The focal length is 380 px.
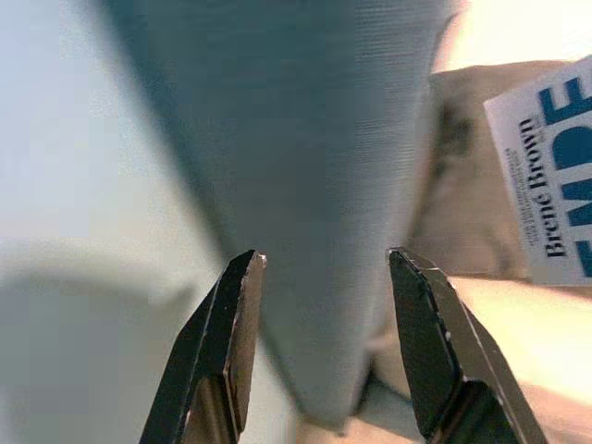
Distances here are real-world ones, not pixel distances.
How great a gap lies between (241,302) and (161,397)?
0.025 metres

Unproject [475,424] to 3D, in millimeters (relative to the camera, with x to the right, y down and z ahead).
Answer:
(32, 36, 69)

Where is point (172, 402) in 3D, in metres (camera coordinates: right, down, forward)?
(-0.021, 0.030, 0.064)

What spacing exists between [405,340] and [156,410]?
6.0 centimetres

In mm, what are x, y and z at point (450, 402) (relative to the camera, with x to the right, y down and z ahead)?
(28, 34, 72)

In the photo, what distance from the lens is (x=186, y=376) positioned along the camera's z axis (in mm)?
68

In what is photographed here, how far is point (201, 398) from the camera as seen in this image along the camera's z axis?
6.7 cm

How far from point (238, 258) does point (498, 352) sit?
62mm

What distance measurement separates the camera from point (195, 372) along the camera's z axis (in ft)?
0.226

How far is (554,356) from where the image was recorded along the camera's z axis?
40.2cm

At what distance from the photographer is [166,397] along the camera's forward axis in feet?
0.214

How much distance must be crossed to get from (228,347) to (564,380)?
1.458 ft

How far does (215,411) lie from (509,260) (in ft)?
1.401

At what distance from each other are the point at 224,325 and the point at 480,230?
16.12 inches

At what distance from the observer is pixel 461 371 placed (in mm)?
68

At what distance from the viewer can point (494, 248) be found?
420mm

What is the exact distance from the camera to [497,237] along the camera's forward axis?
16.38 inches

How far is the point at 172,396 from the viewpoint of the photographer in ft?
0.214
